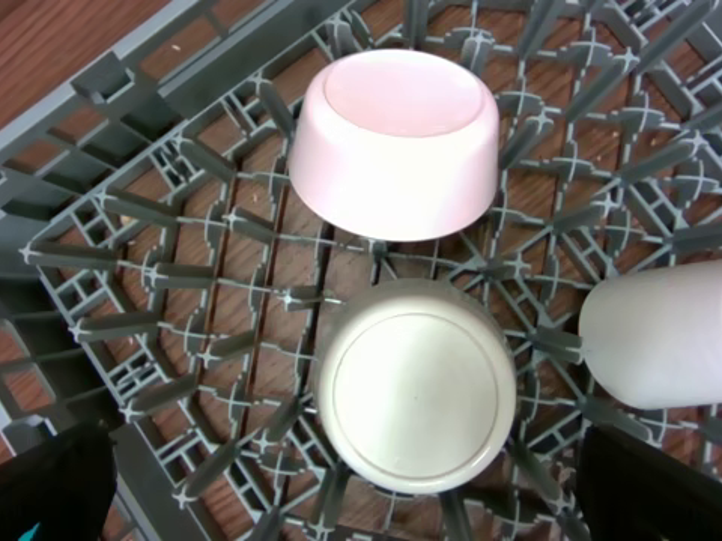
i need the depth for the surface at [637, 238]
314mm

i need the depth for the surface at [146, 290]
339mm

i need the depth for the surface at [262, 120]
342mm

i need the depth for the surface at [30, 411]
264mm

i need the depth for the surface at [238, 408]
334mm

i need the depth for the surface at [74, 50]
361mm

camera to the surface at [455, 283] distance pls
327mm

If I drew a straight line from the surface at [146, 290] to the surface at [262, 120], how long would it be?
145mm

